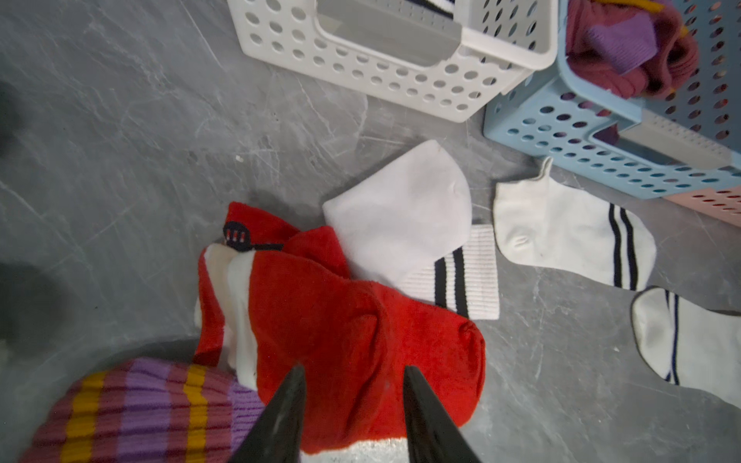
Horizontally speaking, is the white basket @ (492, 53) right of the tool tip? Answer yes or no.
Yes
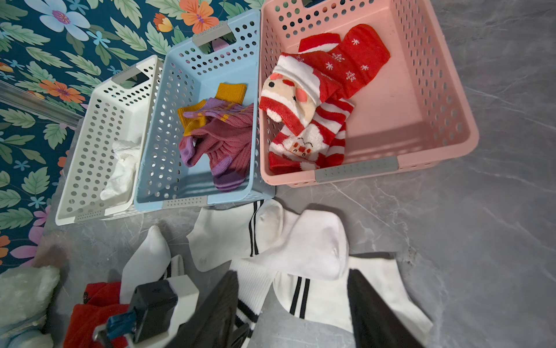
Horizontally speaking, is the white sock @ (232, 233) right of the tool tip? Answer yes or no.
No
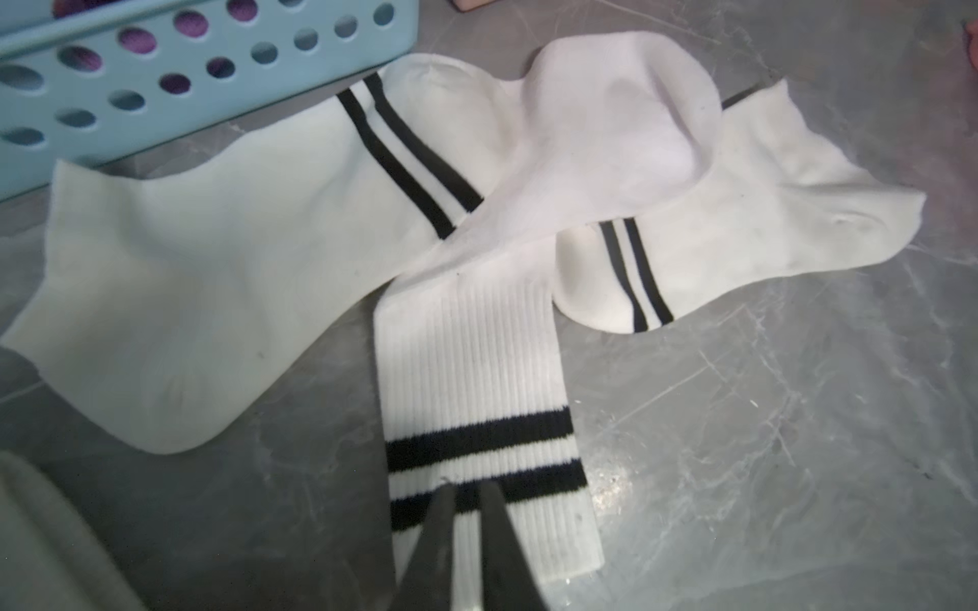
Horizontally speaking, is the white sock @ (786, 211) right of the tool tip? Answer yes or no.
Yes
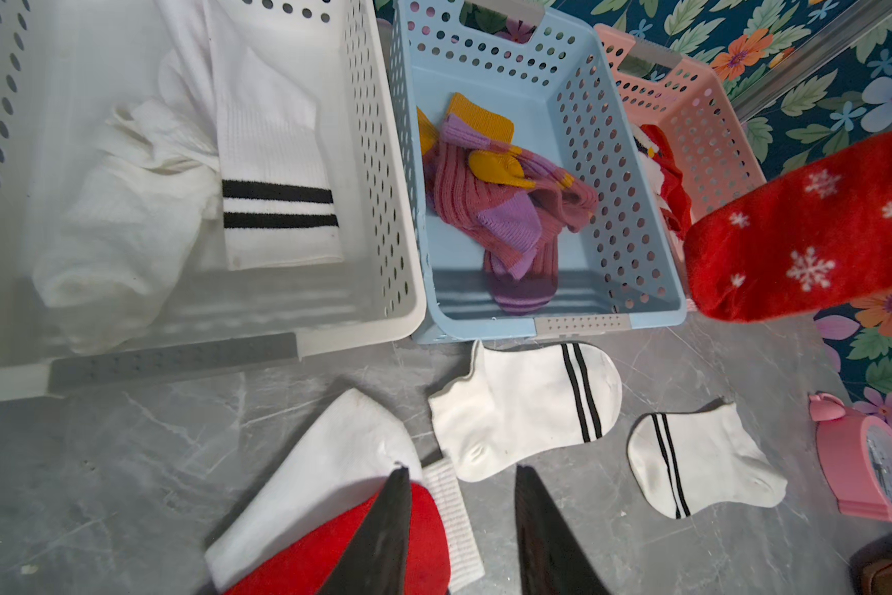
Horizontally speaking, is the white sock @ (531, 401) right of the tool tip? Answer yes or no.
Yes
